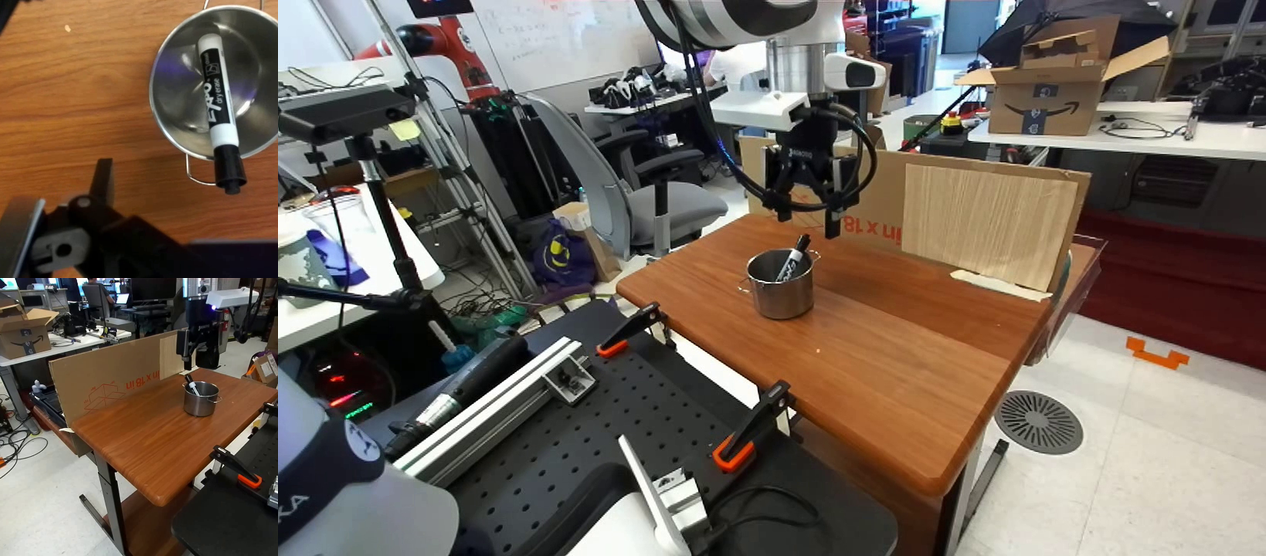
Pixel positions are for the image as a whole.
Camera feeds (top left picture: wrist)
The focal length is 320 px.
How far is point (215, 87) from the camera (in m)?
0.228
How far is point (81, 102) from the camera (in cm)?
28.0
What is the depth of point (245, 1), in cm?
25.8
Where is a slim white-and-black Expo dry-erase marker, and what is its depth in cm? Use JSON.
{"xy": [218, 87], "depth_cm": 22.7}
